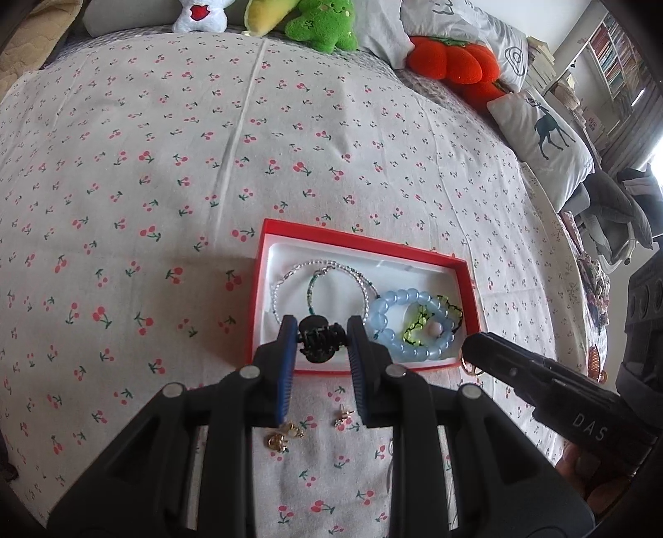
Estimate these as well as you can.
Question: In the actual world, the red box at 361,241 is how far from pixel 255,402?
Answer: About 13.3 centimeters

Question: Estimate how far pixel 189,96 lies from pixel 182,201 in the physical scene.
Answer: About 16.2 centimeters

Question: Which object lies further away from the lens, pixel 124,202 or pixel 255,402?
Answer: Pixel 124,202

Question: which is deeper the red box at 361,241 or pixel 357,62
Answer: Pixel 357,62

Question: quick check: pixel 189,96 or pixel 473,118 closer to cam?
Answer: Pixel 189,96

Question: Checking: how far is pixel 371,455 from pixel 473,118?
Answer: About 77.2 centimeters

Question: what is distance of pixel 371,455 to the camera
Answer: About 15.8 centimeters

